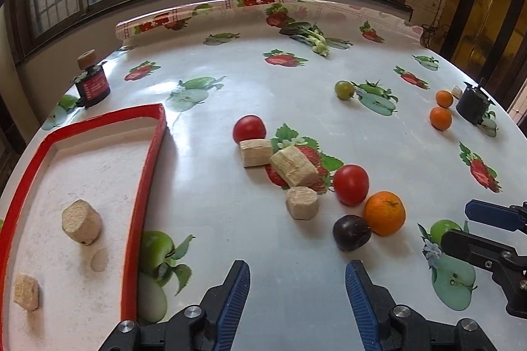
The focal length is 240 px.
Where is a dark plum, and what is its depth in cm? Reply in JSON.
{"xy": [351, 232], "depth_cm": 16.4}
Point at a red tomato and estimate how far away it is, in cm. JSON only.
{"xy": [350, 185], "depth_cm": 18.6}
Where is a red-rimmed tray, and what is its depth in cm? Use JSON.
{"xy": [151, 156], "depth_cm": 17.9}
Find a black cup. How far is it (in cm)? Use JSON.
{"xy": [473, 105], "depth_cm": 32.2}
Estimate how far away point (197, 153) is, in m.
0.22
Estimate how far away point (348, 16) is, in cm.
49.9
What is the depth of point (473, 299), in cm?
16.2
